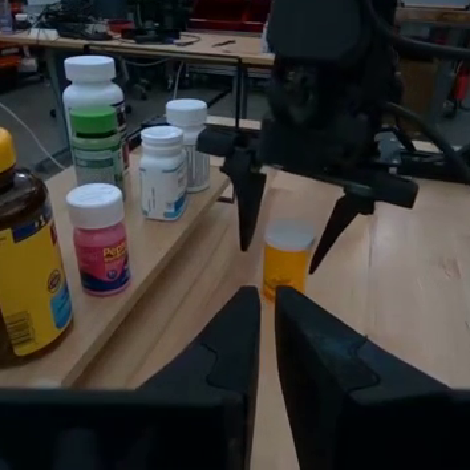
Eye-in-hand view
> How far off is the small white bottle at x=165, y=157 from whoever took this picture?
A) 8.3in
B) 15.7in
B
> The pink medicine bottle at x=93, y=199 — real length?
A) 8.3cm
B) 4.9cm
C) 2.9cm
A
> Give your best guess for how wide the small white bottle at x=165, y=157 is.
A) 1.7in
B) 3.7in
A
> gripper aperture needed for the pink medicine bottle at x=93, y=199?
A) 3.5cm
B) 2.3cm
A
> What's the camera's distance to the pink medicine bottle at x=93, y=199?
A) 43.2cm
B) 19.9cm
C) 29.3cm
C
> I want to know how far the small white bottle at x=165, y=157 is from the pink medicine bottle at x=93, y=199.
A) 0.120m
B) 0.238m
A
